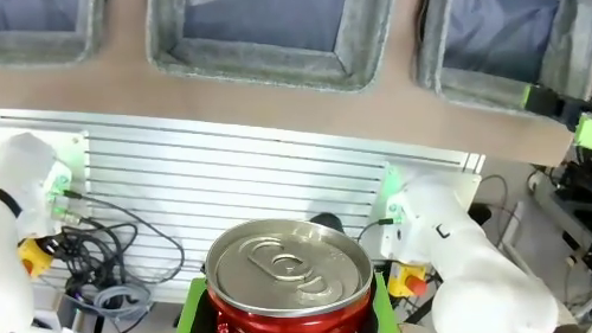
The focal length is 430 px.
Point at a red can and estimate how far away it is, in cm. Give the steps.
Pixel: (289, 282)
Edge pixels: (218, 332), (354, 330)
Size in the image = sqrt((354 - 218)^2 + (332 - 330)^2) = 136 px
Real size ≈ 4.2 cm
Depth = focal length * real size / size in the image = 430 * 4.2 / 136 = 13.3 cm
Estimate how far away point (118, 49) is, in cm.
54.0
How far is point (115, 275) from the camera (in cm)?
90.8
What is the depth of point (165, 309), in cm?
97.8
